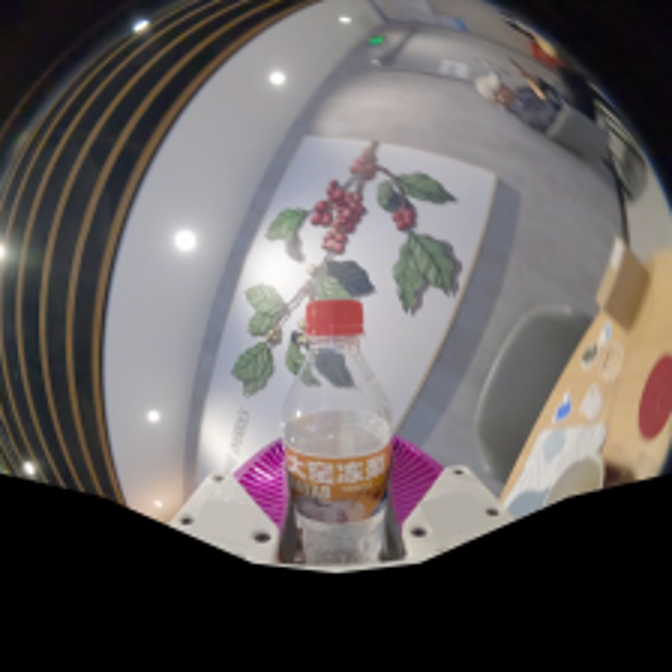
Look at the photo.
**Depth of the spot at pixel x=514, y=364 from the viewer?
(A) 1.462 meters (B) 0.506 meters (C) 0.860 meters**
(C) 0.860 meters

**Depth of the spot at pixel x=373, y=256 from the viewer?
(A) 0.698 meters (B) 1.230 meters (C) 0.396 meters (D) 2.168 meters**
(B) 1.230 meters

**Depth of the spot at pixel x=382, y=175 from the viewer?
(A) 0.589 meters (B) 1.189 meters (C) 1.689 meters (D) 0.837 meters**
(B) 1.189 meters

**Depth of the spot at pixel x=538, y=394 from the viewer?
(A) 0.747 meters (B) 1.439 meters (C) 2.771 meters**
(A) 0.747 meters

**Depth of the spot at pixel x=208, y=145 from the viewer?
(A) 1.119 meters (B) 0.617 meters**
(A) 1.119 meters

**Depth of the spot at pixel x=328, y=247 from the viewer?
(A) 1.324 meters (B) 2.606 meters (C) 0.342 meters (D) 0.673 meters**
(A) 1.324 meters

